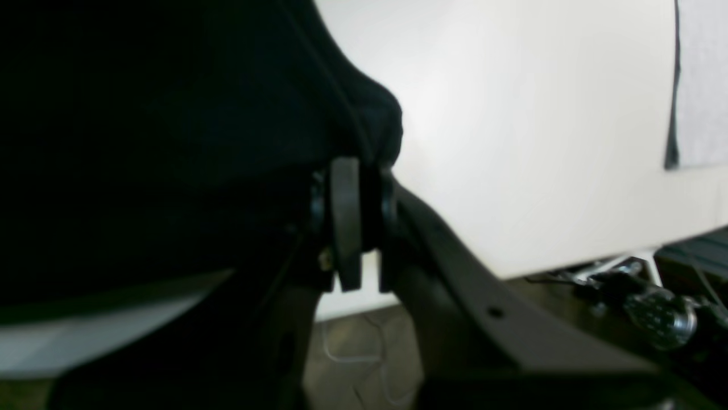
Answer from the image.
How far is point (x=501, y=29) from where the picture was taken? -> 0.17 m
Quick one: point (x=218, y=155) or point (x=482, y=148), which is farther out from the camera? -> Point (x=482, y=148)
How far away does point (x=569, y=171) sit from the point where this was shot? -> 0.22 m
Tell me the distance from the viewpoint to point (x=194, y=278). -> 0.13 m
